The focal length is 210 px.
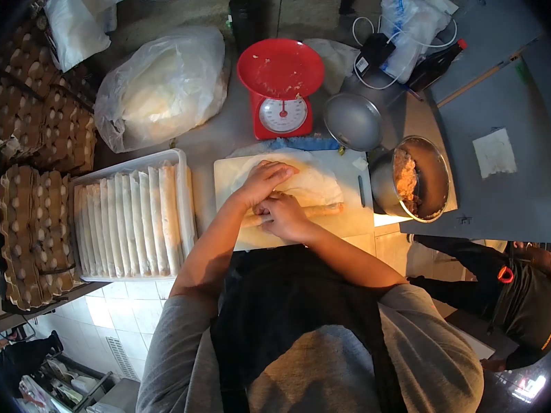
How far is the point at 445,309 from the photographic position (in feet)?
2.911

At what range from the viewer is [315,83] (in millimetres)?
341

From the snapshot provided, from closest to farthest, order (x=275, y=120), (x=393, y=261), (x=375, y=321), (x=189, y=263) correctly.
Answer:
(x=375, y=321) → (x=189, y=263) → (x=275, y=120) → (x=393, y=261)

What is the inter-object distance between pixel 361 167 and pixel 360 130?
0.093 metres

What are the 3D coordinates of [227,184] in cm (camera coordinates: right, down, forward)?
(-10.7, -4.8, 46.0)

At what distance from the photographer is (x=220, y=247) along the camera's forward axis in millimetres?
337

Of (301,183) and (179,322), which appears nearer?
(179,322)

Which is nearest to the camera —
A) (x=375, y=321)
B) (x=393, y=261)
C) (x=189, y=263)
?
(x=375, y=321)

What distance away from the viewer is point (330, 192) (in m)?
0.478

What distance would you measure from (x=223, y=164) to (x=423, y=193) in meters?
0.543

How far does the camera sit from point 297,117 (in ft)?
1.497

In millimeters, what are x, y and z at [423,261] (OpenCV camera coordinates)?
(1142, 419, 1302)

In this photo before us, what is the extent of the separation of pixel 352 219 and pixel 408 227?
60.4 cm

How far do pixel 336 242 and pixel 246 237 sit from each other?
0.657ft

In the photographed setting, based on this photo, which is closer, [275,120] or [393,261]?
[275,120]

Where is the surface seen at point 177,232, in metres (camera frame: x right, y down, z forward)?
(-0.197, 0.051, 0.393)

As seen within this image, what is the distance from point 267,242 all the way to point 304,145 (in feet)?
0.796

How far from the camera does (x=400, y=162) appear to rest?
0.475 meters

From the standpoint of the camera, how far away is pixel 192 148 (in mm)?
494

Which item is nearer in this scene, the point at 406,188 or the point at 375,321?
the point at 375,321

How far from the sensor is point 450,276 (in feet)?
4.131

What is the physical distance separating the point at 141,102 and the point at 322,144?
0.469 m

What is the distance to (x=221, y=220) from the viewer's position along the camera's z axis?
0.359 metres
